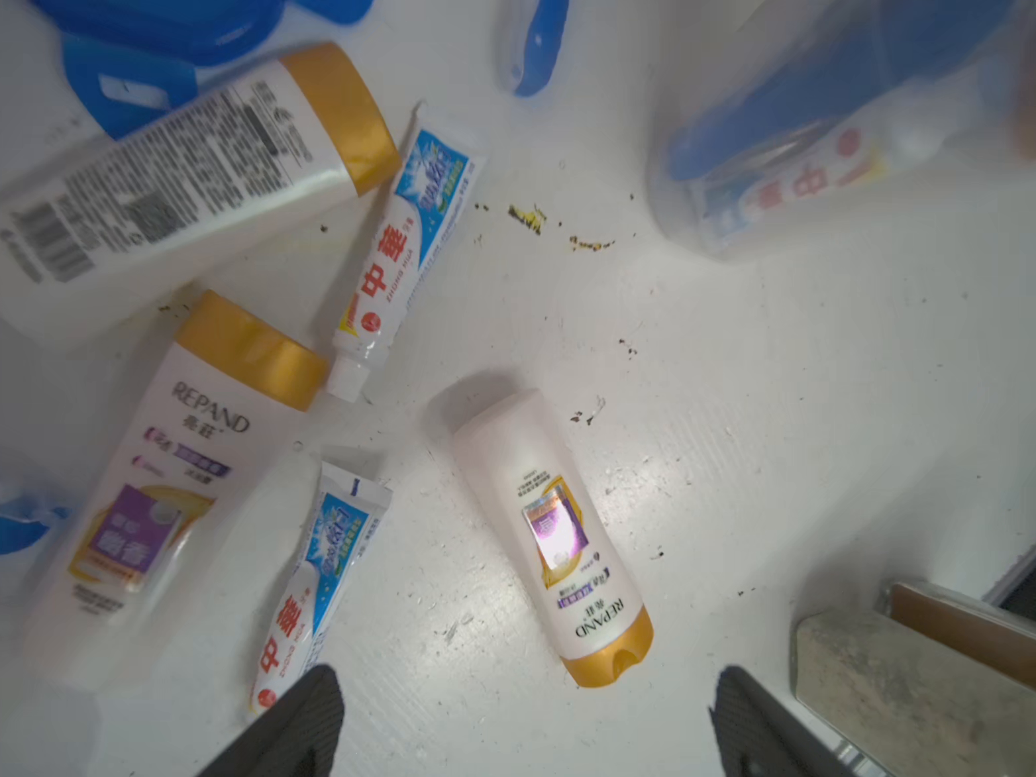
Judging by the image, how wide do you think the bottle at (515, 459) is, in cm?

approximately 4 cm

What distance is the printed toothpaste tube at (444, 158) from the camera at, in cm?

approximately 16 cm

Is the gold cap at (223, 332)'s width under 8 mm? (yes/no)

no

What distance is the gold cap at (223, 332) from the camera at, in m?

approximately 0.14 m

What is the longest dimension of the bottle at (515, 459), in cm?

approximately 11 cm

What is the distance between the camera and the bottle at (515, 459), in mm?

approximately 167 mm

